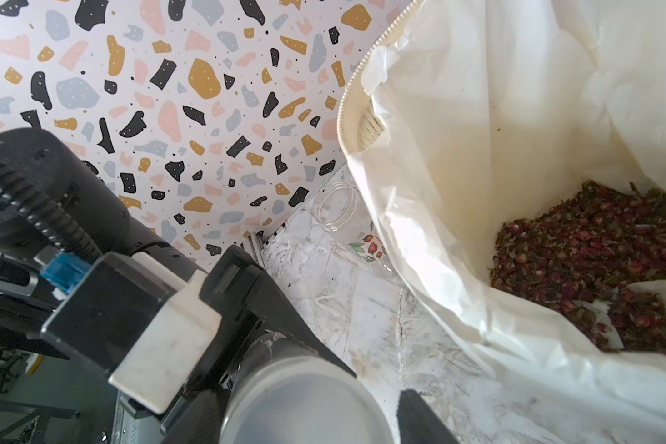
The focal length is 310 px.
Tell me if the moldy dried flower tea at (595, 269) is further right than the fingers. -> Yep.
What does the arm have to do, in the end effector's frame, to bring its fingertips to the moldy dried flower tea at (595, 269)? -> Right by 0.287 m; down by 0.081 m; forward by 0.199 m.
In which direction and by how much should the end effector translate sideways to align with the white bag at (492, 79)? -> Right by 0.148 m.
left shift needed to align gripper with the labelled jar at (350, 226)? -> Nope.
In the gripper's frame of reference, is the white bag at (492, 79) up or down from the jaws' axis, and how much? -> Up by 0.081 m.
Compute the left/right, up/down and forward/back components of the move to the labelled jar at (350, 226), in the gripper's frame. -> Right by 0.052 m; down by 0.079 m; forward by 0.289 m.
